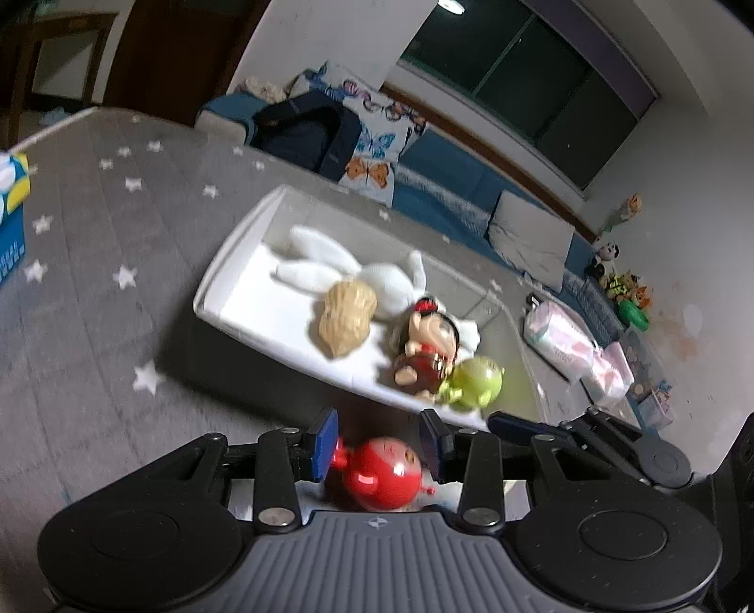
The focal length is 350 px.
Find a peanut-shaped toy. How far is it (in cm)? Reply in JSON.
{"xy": [346, 318], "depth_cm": 27.8}
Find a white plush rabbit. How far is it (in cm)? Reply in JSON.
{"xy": [377, 278], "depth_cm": 32.4}
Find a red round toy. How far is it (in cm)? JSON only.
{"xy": [381, 474], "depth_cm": 19.1}
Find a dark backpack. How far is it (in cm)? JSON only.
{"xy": [307, 132], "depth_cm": 108.1}
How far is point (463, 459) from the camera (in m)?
0.106
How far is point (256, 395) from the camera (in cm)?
20.5
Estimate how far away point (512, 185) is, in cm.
189.1
